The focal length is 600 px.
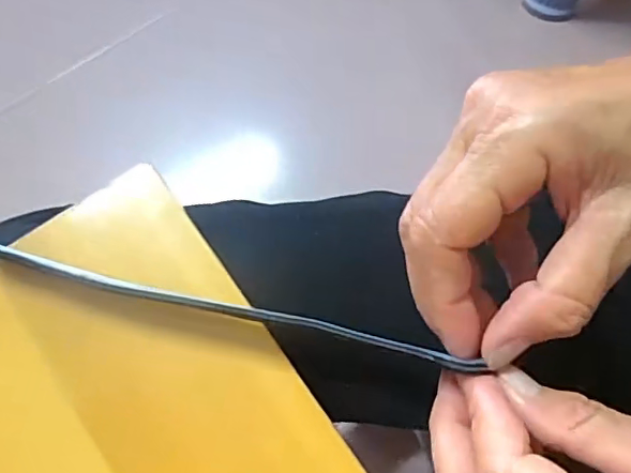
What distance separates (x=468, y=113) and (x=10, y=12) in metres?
1.055

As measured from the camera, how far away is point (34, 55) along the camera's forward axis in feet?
3.533

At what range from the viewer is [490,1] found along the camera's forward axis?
0.947 metres

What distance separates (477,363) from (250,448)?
92 mm

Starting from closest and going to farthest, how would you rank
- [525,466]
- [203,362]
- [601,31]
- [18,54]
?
[525,466], [203,362], [601,31], [18,54]

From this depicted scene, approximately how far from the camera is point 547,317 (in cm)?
17.4

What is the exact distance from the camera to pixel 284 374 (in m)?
0.228

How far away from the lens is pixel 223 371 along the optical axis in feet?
0.753

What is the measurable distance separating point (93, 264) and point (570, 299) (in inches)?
7.02

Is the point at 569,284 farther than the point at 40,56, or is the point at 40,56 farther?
the point at 40,56

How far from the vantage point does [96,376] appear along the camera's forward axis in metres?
0.237

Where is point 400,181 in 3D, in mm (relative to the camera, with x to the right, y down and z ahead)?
(163, -106, 1137)

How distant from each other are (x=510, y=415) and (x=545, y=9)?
0.790m

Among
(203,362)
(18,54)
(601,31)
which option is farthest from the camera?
(18,54)

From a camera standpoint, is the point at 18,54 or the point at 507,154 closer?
the point at 507,154

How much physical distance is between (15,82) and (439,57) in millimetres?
751

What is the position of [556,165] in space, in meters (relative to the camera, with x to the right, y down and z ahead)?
(0.068, -0.020, 0.165)

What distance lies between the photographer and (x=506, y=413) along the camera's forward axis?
176 mm

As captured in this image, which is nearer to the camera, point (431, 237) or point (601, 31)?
point (431, 237)

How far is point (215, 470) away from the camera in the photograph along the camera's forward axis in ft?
0.736

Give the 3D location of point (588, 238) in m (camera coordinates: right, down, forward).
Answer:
(0.081, 0.000, 0.173)

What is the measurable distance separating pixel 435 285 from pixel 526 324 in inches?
1.17

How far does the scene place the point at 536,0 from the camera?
2.726 ft
